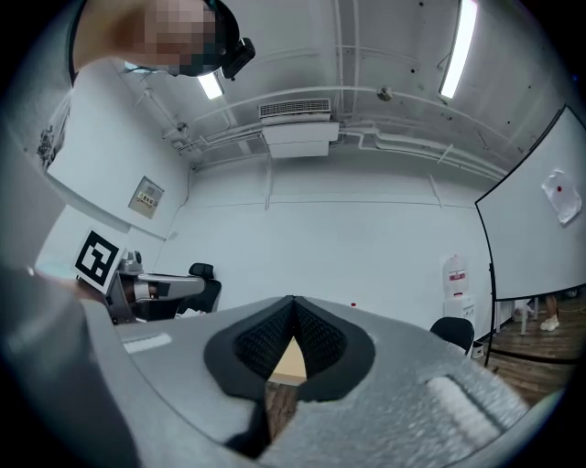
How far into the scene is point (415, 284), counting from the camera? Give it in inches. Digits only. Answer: 46
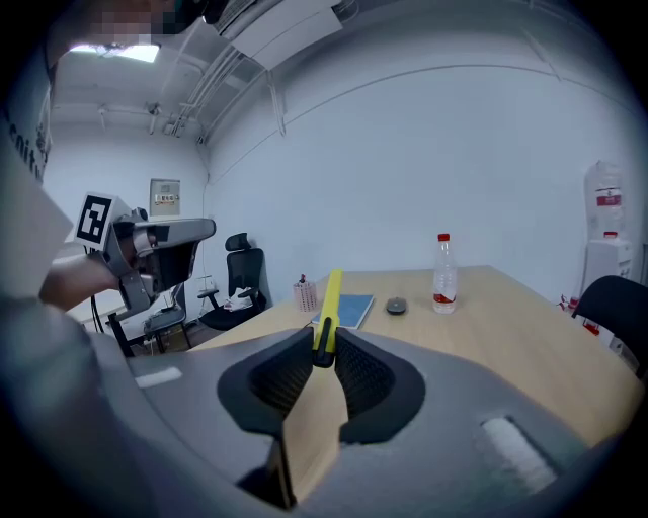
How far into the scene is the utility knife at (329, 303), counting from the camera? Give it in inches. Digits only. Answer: 5
